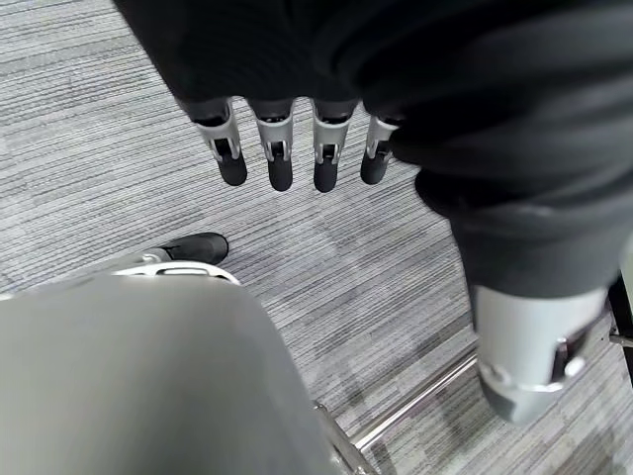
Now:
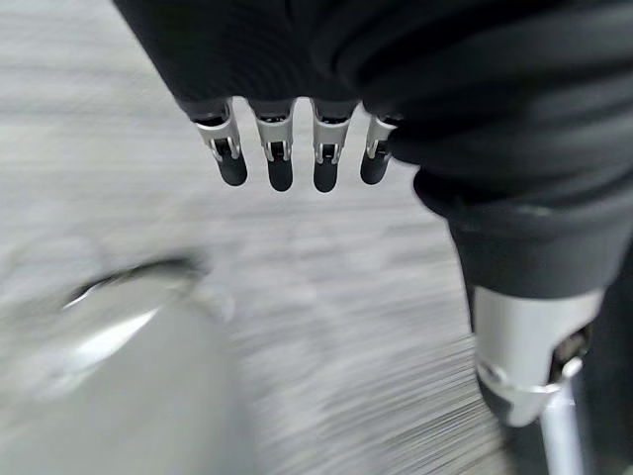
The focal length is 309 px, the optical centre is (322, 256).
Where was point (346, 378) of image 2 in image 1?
hidden
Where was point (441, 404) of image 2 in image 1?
hidden
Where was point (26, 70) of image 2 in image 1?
out of view
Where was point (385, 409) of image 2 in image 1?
hidden
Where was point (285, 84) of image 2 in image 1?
on the gripper
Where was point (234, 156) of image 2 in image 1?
on the gripper
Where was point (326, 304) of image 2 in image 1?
hidden
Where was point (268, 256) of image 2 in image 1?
hidden
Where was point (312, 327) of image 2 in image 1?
hidden
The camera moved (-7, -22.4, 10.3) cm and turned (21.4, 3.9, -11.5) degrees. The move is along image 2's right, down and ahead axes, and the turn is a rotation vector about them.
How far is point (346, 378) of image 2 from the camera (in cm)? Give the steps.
In image 1: hidden, so can't triangulate
Estimated depth ≈ 62.3 cm
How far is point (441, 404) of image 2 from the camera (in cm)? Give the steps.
In image 1: hidden, so can't triangulate
Estimated depth ≈ 71.5 cm
